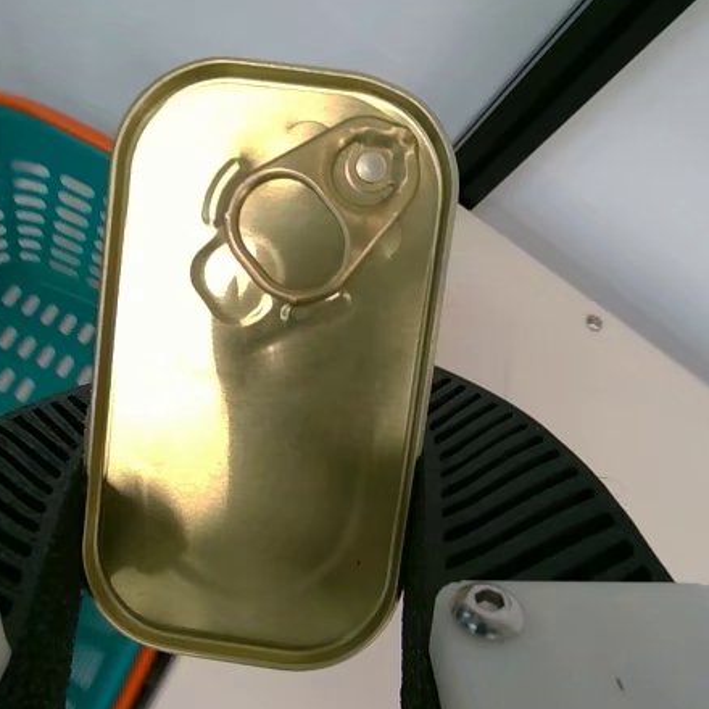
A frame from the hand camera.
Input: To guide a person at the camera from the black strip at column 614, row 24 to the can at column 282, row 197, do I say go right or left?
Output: left
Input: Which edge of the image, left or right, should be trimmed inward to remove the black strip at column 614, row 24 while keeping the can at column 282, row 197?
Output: right
